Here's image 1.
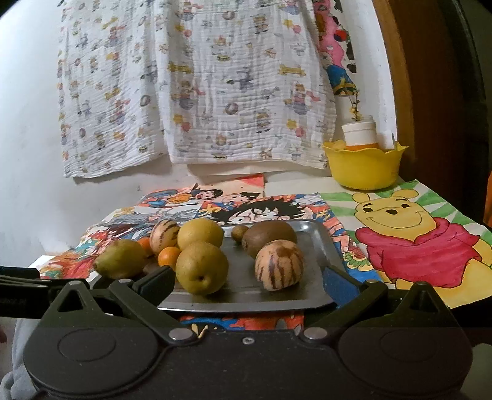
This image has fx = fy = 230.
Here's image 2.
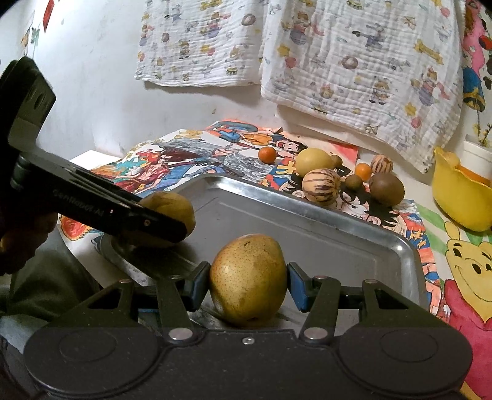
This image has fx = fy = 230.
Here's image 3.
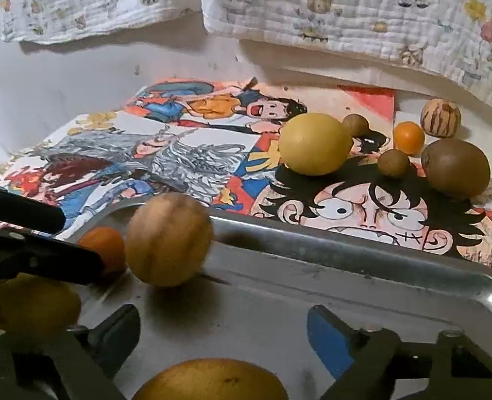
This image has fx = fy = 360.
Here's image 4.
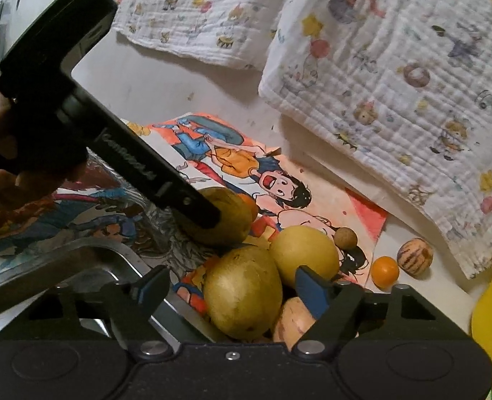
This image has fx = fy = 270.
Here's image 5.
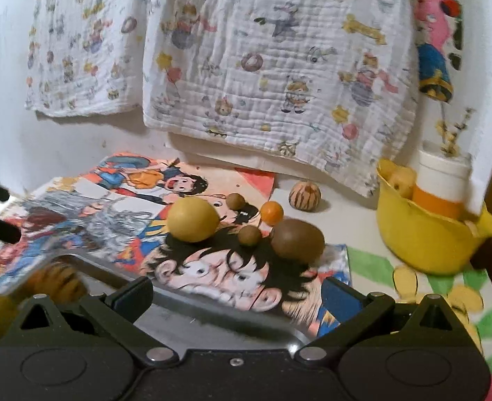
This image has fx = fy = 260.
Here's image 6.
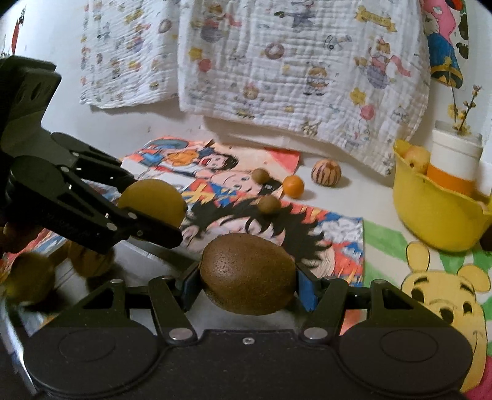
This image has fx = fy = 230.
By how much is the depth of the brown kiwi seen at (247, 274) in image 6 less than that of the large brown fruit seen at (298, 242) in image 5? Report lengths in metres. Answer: 0.166 metres
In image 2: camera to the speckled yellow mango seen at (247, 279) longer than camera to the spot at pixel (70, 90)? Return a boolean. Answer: False
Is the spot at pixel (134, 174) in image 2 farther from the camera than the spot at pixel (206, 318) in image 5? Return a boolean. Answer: True
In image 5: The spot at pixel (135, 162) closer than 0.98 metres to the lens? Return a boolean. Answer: True
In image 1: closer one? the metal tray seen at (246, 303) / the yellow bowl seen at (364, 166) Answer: The metal tray
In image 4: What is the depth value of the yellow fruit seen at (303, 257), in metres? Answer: 0.205 metres
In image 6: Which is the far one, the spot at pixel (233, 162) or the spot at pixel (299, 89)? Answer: The spot at pixel (233, 162)
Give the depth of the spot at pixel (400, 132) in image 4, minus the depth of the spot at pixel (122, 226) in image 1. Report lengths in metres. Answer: -0.137 metres
